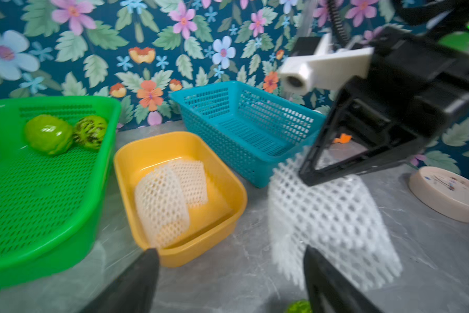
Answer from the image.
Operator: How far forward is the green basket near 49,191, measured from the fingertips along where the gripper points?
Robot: 19.1cm
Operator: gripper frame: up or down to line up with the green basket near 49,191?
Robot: down
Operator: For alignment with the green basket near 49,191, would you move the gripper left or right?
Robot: left
